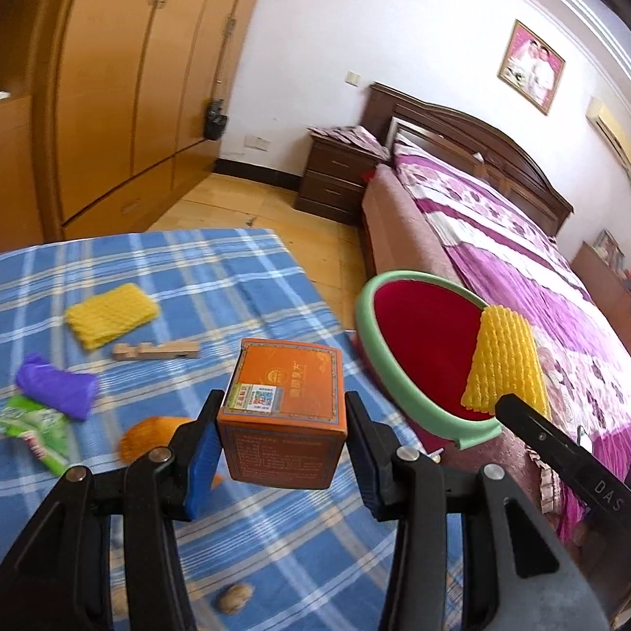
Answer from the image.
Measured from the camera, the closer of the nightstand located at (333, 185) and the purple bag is the purple bag.
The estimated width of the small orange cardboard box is 1.7 inches.
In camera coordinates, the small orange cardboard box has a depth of 3.7 inches.
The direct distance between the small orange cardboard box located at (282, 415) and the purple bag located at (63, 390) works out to 7.1 inches.
